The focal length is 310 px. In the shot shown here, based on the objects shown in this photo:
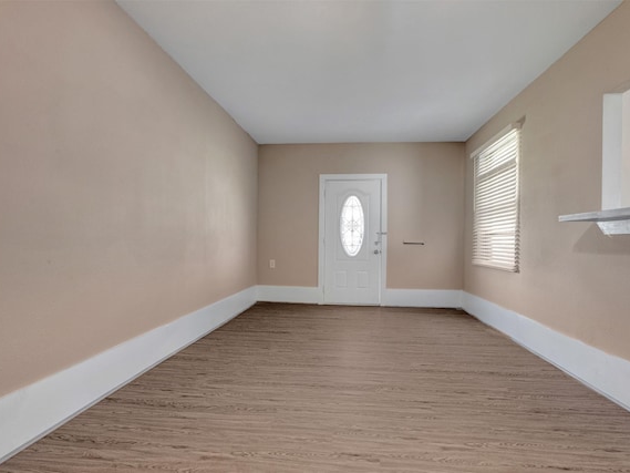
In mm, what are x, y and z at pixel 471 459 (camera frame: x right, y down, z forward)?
(724, 1031, 1441)

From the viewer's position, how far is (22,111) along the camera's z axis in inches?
59.7

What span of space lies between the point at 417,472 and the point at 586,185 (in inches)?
89.2

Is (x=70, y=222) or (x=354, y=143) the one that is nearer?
(x=70, y=222)

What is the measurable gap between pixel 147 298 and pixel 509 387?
106 inches

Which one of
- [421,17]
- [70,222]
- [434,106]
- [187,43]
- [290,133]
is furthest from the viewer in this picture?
[290,133]

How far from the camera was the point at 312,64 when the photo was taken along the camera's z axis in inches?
106

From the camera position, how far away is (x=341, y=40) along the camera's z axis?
2.36 metres

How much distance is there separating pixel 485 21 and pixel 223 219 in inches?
123

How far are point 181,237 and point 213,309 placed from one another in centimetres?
103

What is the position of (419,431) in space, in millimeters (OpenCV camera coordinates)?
(549, 1026, 1644)

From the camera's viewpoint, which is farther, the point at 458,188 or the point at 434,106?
the point at 458,188

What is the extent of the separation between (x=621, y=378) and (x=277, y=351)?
2433 mm

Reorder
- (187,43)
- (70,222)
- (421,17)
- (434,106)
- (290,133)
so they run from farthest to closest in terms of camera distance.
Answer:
(290,133) > (434,106) > (187,43) > (421,17) > (70,222)

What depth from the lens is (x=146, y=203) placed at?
2402mm

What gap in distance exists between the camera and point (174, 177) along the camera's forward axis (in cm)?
278

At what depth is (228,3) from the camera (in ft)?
6.64

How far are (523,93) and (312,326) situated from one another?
11.0 feet

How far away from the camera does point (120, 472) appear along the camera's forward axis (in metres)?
1.36

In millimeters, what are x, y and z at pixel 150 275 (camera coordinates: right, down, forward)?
(-1267, 299, 2448)

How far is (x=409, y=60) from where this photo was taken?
2.60m

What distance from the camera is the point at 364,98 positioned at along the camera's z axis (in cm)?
330
